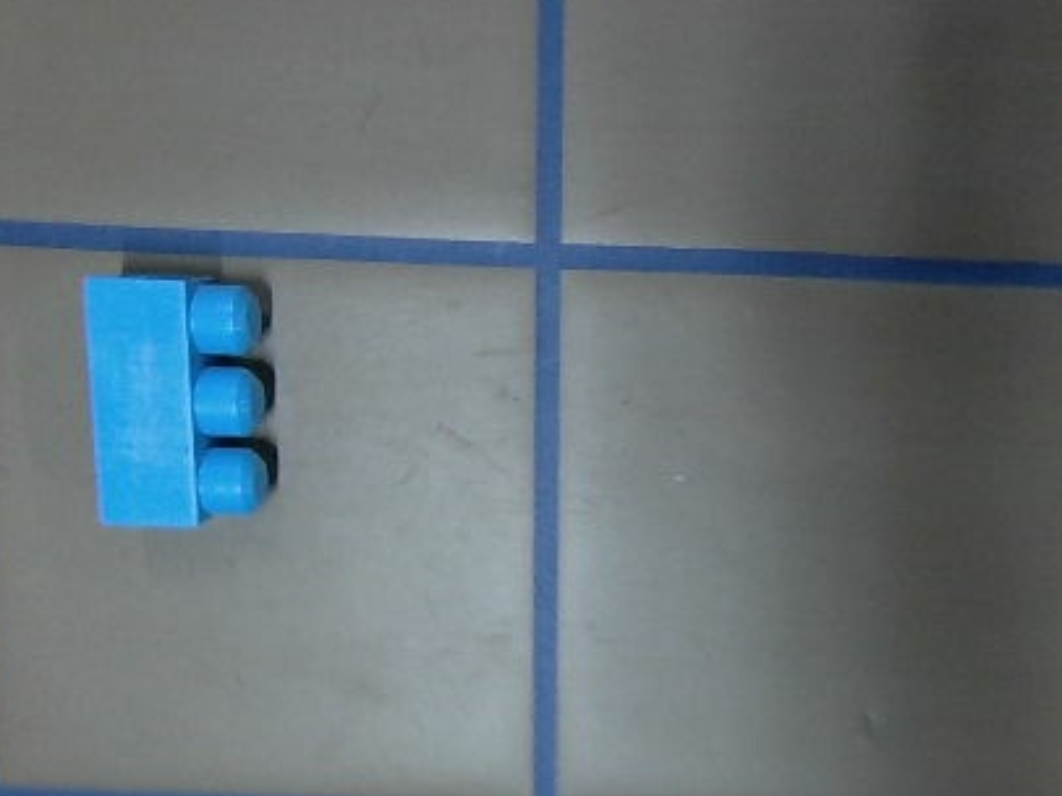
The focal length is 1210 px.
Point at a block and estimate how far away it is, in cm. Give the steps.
Position in the image: (176, 412)
Edge pixels: (171, 278), (185, 524)
Size in pixels = sqrt((185 - 171)^2 + (524 - 278)^2) = 246 px
Real size ≈ 9.3 cm
Distance = focal length * real size / size in pixels = 1210 * 9.3 / 246 = 45.7 cm
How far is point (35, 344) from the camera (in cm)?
48.2
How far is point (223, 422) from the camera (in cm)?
46.3
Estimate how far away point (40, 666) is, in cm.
50.8
